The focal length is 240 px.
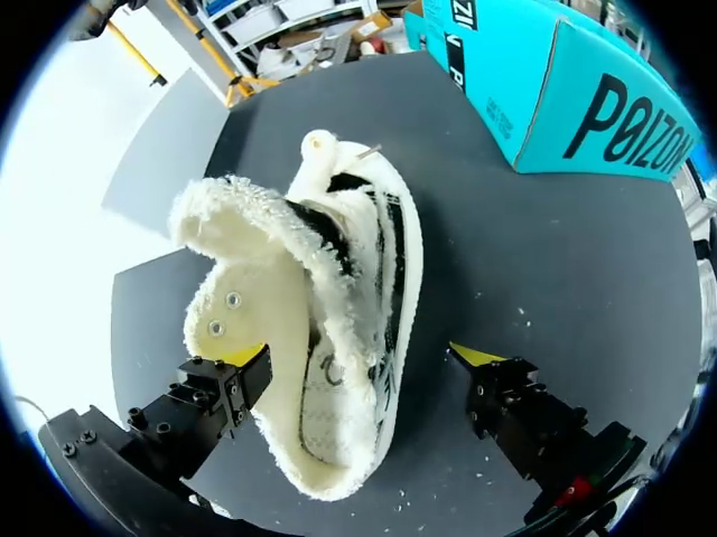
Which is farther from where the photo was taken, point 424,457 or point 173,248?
point 173,248

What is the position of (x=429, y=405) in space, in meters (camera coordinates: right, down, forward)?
(0.049, 0.099, 0.142)

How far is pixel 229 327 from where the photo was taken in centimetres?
10.5

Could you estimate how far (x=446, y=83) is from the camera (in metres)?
0.22

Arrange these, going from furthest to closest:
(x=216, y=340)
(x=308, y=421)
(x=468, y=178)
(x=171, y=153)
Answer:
(x=171, y=153) → (x=468, y=178) → (x=308, y=421) → (x=216, y=340)

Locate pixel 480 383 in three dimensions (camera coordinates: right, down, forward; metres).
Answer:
(0.045, 0.044, 0.073)

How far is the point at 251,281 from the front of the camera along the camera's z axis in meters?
0.11

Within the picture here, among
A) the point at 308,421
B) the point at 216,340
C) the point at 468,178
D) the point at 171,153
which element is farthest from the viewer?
the point at 171,153

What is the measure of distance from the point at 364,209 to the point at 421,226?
3.07 inches

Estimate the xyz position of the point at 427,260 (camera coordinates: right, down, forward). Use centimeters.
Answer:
(5.0, -0.4, 17.2)

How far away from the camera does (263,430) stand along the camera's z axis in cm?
11.3

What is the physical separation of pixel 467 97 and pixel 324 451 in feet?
1.19

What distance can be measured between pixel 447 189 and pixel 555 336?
149 mm

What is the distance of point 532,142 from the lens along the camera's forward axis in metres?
0.13

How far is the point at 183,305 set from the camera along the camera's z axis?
0.23m

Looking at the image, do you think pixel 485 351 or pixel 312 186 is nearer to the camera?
pixel 312 186

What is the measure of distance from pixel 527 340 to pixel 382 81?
13.31 inches

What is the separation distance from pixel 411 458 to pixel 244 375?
0.462ft

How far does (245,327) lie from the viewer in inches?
4.40

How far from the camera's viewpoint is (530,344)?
0.437ft

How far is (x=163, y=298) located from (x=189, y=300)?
0.08m

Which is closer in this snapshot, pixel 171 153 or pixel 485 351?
pixel 485 351

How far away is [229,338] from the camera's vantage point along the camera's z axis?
104 millimetres
